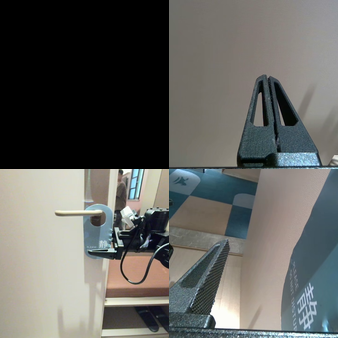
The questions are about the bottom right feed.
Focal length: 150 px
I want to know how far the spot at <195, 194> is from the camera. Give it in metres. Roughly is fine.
2.0 meters
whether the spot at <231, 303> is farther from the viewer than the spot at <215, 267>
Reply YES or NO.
YES
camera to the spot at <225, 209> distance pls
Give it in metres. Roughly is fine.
1.9 meters
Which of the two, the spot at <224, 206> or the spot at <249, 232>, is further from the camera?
the spot at <224, 206>
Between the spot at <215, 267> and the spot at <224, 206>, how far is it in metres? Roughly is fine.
2.0 meters
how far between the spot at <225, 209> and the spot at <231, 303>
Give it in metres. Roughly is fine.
1.2 meters
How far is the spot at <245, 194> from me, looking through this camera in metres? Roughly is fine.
2.3 meters
